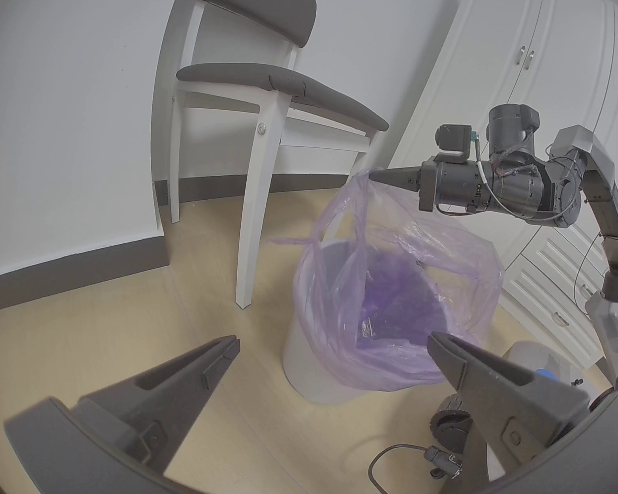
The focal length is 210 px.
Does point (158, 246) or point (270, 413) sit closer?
point (270, 413)

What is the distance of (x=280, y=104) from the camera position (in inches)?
8.36

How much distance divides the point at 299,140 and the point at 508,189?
0.275 meters

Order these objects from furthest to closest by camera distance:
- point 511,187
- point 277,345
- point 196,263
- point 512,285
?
point 512,285 → point 196,263 → point 277,345 → point 511,187

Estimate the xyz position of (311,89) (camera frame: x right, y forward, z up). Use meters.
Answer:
(0.000, 0.200, 0.182)

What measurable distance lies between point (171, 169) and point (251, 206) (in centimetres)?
36.7

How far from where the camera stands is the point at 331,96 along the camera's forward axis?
8.96 inches

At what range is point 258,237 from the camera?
345 mm

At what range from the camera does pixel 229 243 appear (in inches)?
23.47

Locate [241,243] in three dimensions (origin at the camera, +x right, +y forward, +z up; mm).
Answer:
(-116, 345, 5)

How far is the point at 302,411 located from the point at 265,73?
0.508 meters

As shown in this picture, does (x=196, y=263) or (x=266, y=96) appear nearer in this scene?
(x=266, y=96)

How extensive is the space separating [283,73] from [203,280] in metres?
0.457

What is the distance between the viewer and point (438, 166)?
19.1 centimetres

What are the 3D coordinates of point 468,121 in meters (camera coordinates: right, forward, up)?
(0.705, 0.655, 0.559)

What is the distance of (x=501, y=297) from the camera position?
723 millimetres

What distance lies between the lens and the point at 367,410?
0.334 metres

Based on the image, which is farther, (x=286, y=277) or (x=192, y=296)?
(x=286, y=277)

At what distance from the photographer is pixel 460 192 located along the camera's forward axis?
0.609ft

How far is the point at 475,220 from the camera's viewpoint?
2.484 feet

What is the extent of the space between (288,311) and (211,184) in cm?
53.7

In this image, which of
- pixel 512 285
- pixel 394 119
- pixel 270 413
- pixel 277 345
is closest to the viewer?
pixel 270 413

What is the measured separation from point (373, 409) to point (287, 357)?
0.698 feet
